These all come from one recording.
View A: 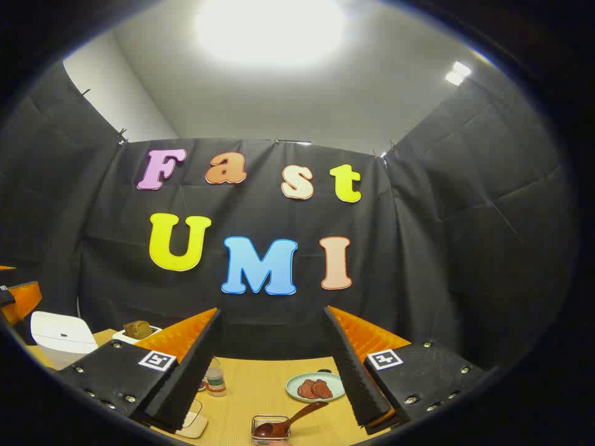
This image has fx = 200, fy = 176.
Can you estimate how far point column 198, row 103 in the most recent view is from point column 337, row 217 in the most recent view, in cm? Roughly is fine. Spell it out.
two hundred twenty-seven centimetres
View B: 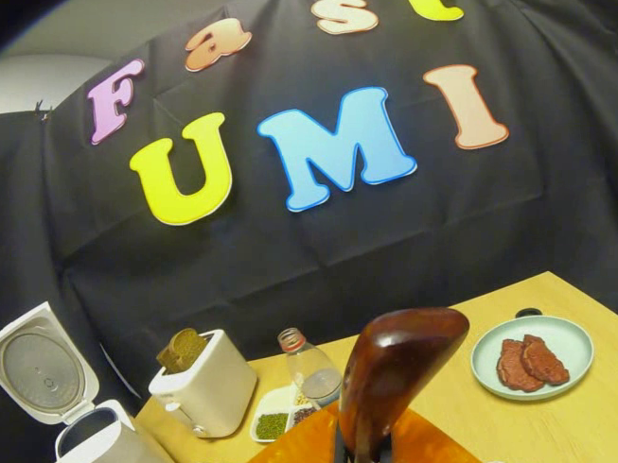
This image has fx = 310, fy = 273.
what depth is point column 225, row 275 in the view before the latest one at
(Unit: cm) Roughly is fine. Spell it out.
eighty-two centimetres
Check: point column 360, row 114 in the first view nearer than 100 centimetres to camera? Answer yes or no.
no
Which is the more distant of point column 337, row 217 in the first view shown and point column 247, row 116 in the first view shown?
point column 247, row 116 in the first view shown
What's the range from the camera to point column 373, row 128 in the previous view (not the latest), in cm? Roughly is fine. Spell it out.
two hundred ten centimetres
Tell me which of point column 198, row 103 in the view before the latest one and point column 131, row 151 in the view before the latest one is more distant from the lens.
point column 198, row 103 in the view before the latest one
